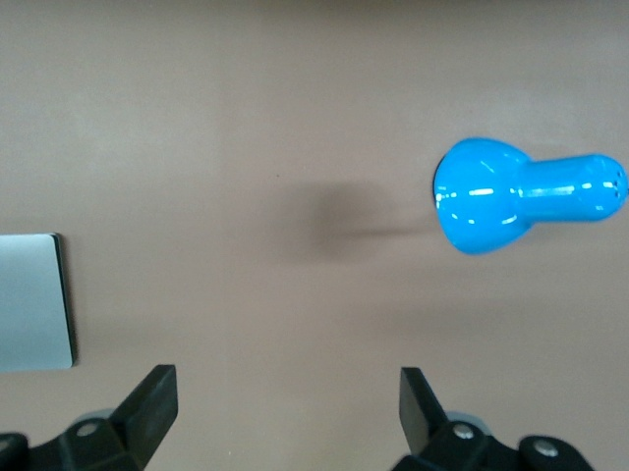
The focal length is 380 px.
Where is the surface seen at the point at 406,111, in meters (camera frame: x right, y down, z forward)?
(0.137, -0.193, 0.580)

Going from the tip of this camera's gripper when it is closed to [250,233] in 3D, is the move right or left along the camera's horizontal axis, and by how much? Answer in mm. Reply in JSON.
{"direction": "left", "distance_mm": 92}

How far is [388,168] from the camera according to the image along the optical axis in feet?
1.94

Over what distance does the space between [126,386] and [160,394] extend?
1.859 feet

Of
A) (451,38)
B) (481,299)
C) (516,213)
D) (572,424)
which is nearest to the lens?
(516,213)

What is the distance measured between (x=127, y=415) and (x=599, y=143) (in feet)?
2.42

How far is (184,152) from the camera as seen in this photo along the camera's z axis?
0.57 m

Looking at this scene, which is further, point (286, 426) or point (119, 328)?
point (286, 426)

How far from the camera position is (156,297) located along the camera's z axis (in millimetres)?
592

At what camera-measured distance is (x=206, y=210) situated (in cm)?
58.0

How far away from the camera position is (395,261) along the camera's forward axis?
61.0cm

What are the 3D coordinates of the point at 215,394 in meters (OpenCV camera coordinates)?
(-0.166, 0.259, 0.619)

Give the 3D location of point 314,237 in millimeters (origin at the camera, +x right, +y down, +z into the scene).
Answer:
(-3, 1, 597)

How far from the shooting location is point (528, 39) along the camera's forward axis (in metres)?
0.58

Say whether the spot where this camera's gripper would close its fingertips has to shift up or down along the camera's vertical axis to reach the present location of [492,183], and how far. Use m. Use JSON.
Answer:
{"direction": "up", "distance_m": 0.109}

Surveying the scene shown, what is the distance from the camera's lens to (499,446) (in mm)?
105

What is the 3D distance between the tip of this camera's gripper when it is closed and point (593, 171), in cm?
26.9

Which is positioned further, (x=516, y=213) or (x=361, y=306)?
(x=361, y=306)

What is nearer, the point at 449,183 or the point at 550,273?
the point at 449,183

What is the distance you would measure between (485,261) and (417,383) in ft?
1.79

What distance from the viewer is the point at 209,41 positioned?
0.55 metres

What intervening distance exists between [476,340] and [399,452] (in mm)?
237

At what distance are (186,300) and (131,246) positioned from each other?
0.385 ft

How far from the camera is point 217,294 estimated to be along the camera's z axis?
598mm

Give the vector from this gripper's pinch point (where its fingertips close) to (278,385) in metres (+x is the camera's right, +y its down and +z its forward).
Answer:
(-0.052, 0.185, 0.461)

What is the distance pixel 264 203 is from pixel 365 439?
435 millimetres

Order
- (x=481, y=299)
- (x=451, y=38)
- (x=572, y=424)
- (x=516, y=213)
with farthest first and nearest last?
(x=572, y=424), (x=481, y=299), (x=451, y=38), (x=516, y=213)
